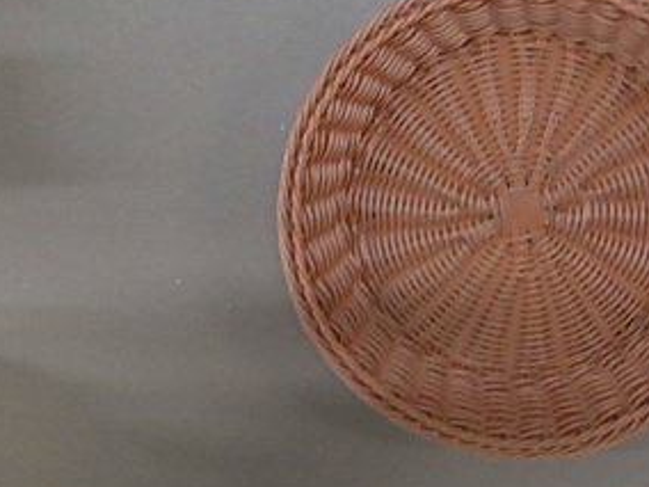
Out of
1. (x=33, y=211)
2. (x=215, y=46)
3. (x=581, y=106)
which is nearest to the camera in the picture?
(x=581, y=106)

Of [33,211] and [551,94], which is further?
[33,211]

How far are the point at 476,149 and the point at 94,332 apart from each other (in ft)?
0.935

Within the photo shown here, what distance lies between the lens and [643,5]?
47.6 centimetres

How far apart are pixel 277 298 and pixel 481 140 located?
6.70 inches

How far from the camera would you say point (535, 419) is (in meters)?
0.545

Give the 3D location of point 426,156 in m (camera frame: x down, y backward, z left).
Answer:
(-0.055, -0.555, -0.065)

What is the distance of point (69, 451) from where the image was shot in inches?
25.13

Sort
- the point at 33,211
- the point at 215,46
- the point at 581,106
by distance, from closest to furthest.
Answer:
the point at 581,106 → the point at 215,46 → the point at 33,211

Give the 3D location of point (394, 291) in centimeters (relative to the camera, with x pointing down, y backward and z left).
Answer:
(3.1, -57.1, -4.6)

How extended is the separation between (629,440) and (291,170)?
0.940 feet

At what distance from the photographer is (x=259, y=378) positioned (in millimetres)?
607

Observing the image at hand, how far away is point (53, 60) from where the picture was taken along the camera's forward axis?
1.955ft

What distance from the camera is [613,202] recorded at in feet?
1.769

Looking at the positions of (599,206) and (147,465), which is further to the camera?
(147,465)

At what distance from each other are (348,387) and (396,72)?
212 millimetres

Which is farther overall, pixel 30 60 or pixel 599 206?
pixel 30 60

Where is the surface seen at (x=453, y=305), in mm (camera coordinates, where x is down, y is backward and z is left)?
(39, -566, -84)

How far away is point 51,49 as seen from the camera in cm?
59.5

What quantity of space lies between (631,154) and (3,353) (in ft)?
1.443

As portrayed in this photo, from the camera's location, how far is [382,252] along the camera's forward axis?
0.569 m

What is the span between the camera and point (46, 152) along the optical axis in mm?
606

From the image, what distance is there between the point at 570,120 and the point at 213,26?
0.765 ft
